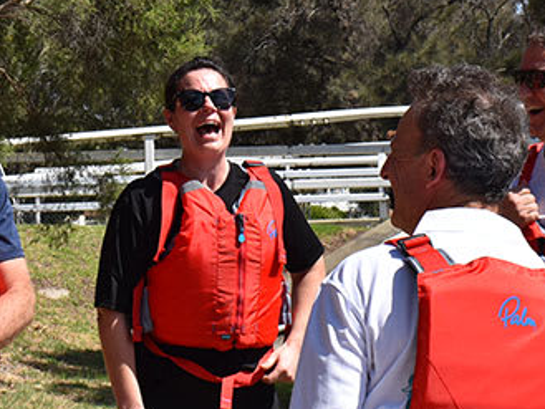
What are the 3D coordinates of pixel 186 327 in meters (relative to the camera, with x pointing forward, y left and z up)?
(3.57, 0.26, -0.38)

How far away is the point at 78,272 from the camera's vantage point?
14.1 metres

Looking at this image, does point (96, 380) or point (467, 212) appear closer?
point (467, 212)

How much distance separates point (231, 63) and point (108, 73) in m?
21.6

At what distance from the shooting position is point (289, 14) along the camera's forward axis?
32971 mm

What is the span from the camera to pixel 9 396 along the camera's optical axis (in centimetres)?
1019

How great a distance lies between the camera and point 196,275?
11.7ft

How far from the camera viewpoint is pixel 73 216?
1525 cm

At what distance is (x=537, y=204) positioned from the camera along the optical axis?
3387 millimetres

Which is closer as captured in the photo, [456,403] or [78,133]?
[456,403]

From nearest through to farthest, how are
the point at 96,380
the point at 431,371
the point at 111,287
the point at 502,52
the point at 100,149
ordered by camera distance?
the point at 431,371
the point at 111,287
the point at 96,380
the point at 100,149
the point at 502,52

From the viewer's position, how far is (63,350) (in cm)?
1207

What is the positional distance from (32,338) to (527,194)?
32.1ft

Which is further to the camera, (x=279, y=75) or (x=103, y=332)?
(x=279, y=75)

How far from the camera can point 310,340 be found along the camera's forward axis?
79.2 inches

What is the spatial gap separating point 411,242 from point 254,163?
1.94 metres

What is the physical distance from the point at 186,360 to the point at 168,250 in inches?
13.6

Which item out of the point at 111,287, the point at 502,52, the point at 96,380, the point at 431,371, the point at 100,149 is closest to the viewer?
the point at 431,371

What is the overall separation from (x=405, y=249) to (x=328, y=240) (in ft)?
38.1

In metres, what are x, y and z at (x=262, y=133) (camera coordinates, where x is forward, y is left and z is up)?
(32.09, 0.27, 2.00)

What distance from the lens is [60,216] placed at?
1530 cm

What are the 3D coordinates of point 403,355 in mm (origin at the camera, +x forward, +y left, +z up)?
(1979, -228, -263)

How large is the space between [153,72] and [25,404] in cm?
365
